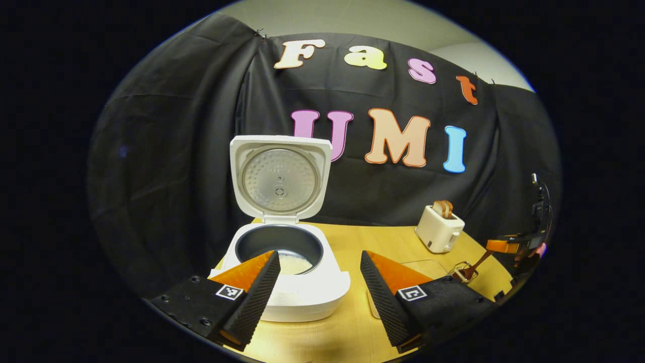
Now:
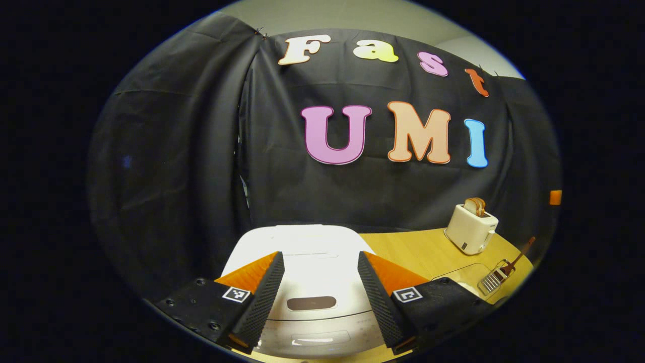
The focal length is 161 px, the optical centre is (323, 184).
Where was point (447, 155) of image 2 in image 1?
[423, 159]
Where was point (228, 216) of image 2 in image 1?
[223, 208]
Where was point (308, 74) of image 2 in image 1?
[299, 79]
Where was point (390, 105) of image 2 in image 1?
[371, 111]
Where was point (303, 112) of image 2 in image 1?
[293, 114]
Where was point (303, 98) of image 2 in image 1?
[293, 102]
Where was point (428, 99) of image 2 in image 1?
[410, 106]
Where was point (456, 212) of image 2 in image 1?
[425, 213]
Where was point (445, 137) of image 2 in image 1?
[422, 142]
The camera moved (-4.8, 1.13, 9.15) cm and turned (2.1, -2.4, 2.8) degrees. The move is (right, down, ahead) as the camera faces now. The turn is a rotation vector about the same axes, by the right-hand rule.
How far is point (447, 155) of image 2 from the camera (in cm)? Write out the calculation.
Match in image 1: (423, 159)
Lens distortion: too large to triangulate
Estimated depth: about 54.8 cm
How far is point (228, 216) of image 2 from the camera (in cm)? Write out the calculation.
Match in image 1: (223, 208)
Lens distortion: too large to triangulate
Estimated depth: about 59.7 cm
